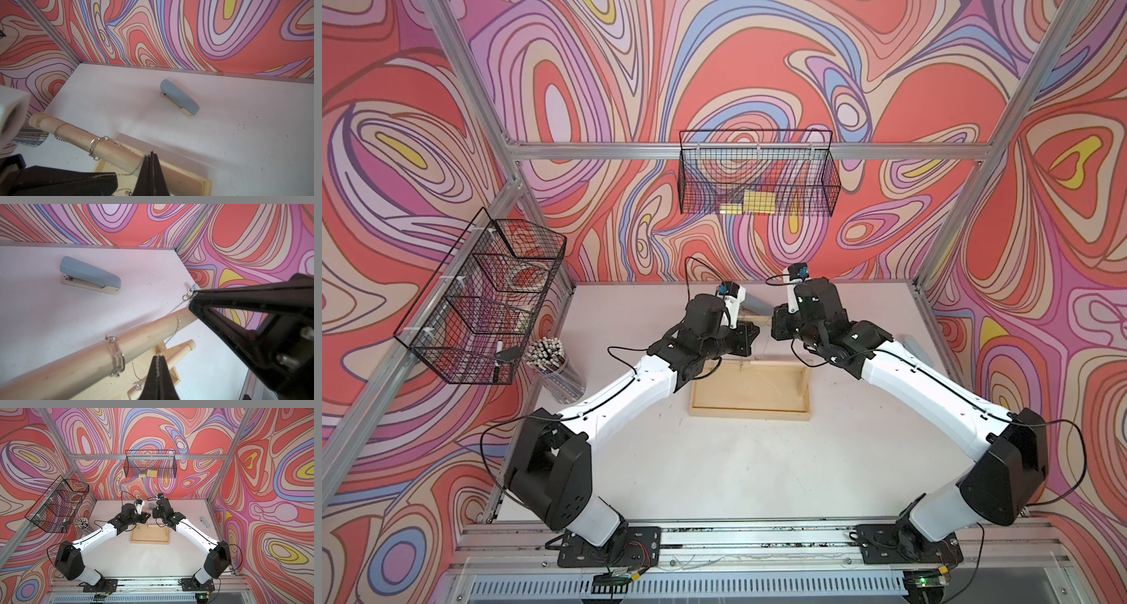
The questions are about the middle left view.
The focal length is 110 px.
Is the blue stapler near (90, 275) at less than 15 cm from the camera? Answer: No
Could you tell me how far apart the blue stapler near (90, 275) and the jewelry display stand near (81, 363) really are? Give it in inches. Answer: 11.1 in
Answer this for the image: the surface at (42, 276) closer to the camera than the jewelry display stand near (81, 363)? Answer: No
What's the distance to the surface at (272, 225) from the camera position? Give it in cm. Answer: 42.0 cm
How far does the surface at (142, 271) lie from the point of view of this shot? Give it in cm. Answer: 47.1 cm
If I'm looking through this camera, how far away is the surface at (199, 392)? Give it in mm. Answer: 349 mm
